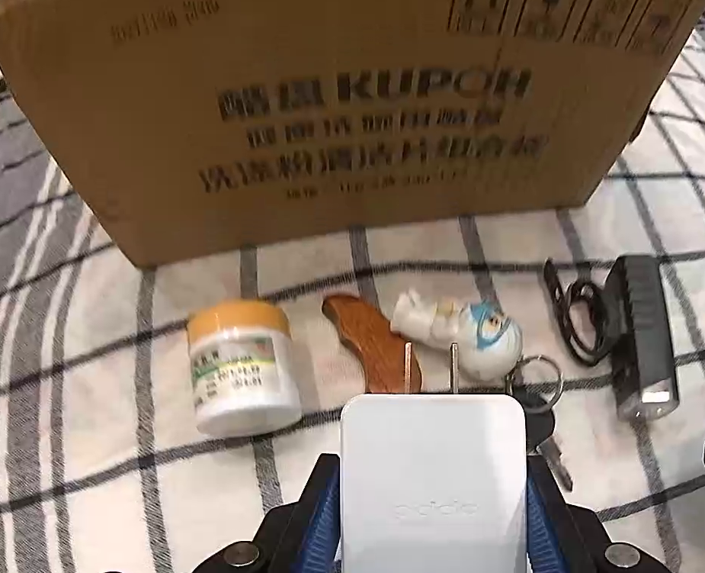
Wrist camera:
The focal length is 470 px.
Where along the depth axis is the surface at [594, 277], counting from the camera in m?
About 0.202 m.
How far away does the surface at [632, 31] sit from the point where this was shot in m?
About 0.119 m.
Estimate how far from the lens the surface at [482, 426] is. Report lengths in m.
About 0.101 m.
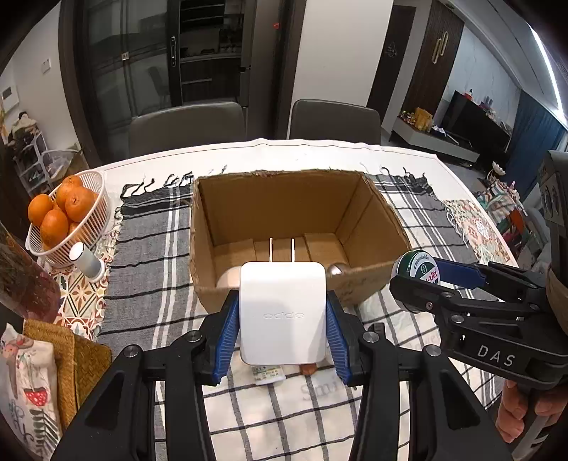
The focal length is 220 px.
Where along the depth axis is the surface at [205, 95], counting from the camera in m?
About 2.505 m.
How far away does the surface at [171, 380] sit from the point where this was shot in m?
About 0.052 m.
Estimate how far from the lens the surface at [457, 159] is. Report lengths in m.
About 2.366 m.
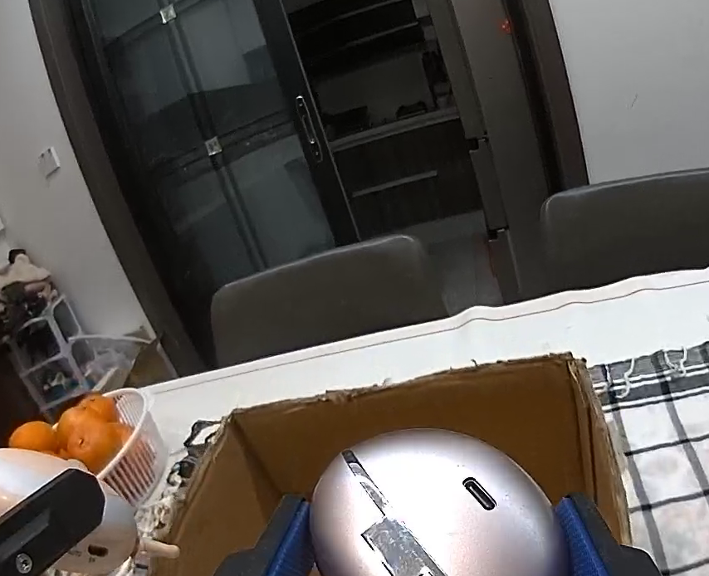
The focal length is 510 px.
Where along the depth axis is the surface at [403, 212], counting from the camera in m?
About 3.471 m.
How far away does the surface at [315, 25] sit from the point where this was shot in m?
About 3.257 m.
Estimate how far from the lens the surface at [286, 135] is. Report lengths in m.
About 1.560 m.
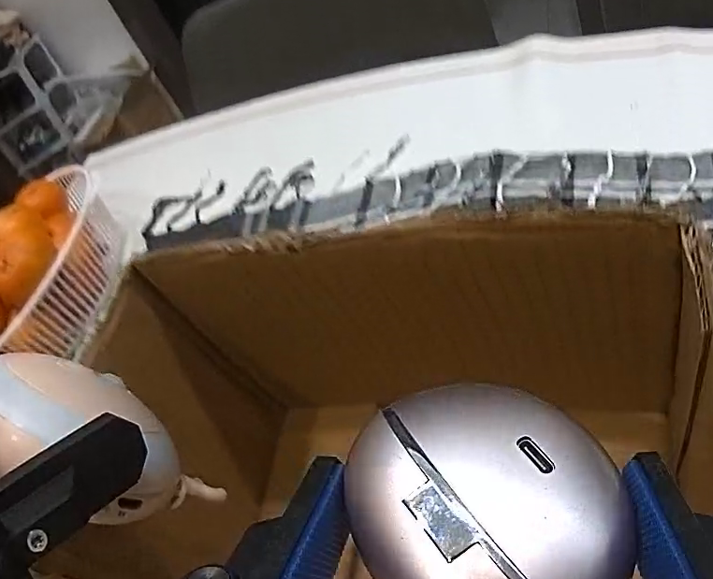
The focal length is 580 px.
Where along the depth axis is the surface at [497, 371], counting from the camera in m?
About 0.244 m.
How far away does the surface at [341, 521] sit from the point where this was shot in m?
About 0.108 m.
Estimate how far from the lens the surface at [452, 275] is. Report lengths in m.
About 0.193 m.
